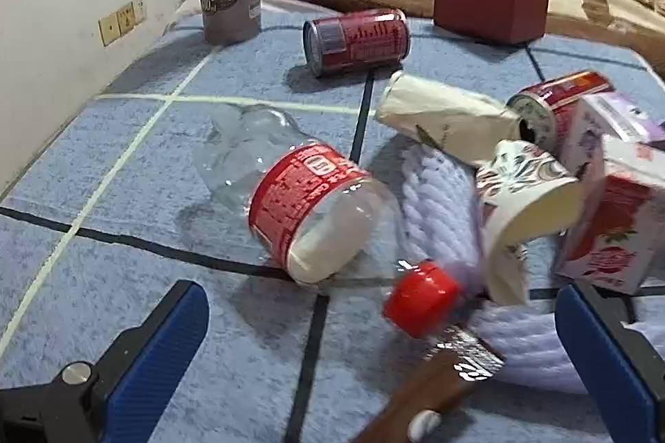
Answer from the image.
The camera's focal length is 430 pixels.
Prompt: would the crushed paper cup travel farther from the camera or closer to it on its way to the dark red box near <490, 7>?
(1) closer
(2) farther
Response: (2) farther

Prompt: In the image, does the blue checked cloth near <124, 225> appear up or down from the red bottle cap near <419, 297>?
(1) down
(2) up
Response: (2) up

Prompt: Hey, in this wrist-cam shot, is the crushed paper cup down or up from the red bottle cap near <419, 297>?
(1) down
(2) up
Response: (2) up

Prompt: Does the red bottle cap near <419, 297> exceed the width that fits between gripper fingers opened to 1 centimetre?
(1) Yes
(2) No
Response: (1) Yes

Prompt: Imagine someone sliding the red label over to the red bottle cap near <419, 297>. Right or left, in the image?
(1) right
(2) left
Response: (1) right

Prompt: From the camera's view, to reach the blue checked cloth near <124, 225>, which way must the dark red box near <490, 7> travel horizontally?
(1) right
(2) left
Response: (2) left

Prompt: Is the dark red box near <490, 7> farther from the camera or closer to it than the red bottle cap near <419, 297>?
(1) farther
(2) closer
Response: (1) farther

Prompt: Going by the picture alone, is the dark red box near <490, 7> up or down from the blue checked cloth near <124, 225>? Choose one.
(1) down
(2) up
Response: (2) up

